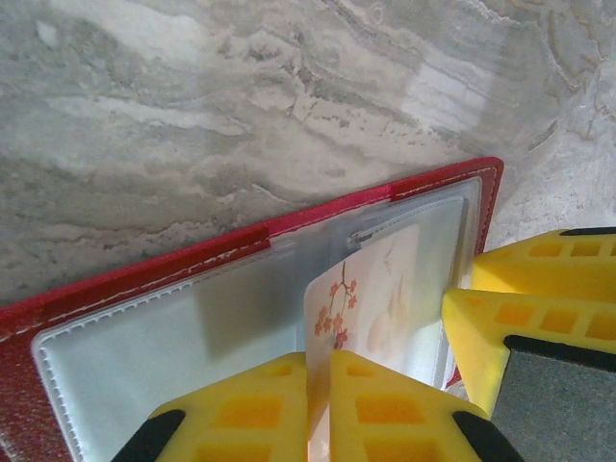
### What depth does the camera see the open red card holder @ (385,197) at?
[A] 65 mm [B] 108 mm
B

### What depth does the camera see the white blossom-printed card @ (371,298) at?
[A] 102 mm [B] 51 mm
A

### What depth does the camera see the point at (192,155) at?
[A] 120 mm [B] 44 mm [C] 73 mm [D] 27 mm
C

